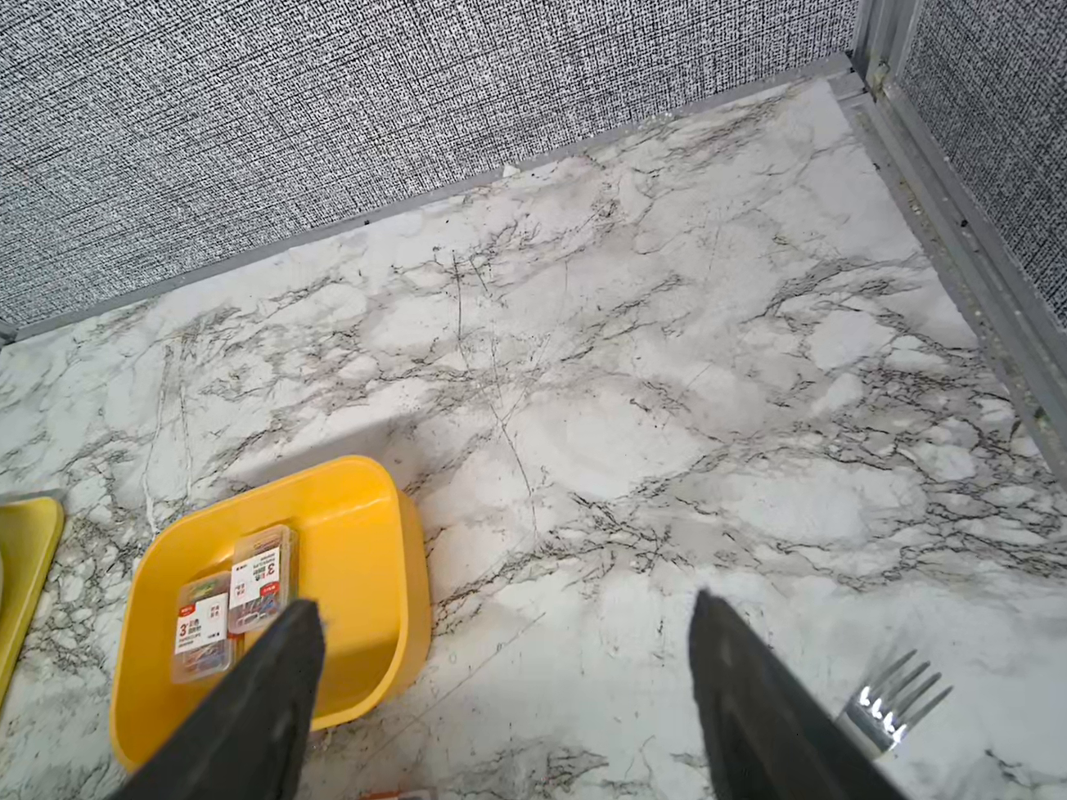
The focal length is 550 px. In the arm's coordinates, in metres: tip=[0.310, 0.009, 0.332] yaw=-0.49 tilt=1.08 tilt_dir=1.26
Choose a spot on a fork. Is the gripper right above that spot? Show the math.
Fork: pixel (878, 716)
Spot straight below the gripper: (667, 693)
Error right in the picture ≈ 0.115 m
Error up in the picture ≈ -0.011 m
Picture right, in the arm's axes = (cos(yaw), sin(yaw)) = (cos(-0.49), sin(-0.49)) = (0.882, -0.471)
Picture up, in the arm's axes = (-sin(yaw), cos(yaw)) = (0.471, 0.882)
Move = error right × picture right + error up × picture up = 0.115 × (0.882, -0.471) + (-0.011) × (0.471, 0.882) = (0.096, -0.064) m
Target = tip + move = (0.310, 0.009) + (0.096, -0.064) = (0.406, -0.055) m
Distance to move = √(0.096² + (-0.064)²) = 0.115 m
Lined up (within 0.02 m)? 0.115 ≥ 0.02, so no
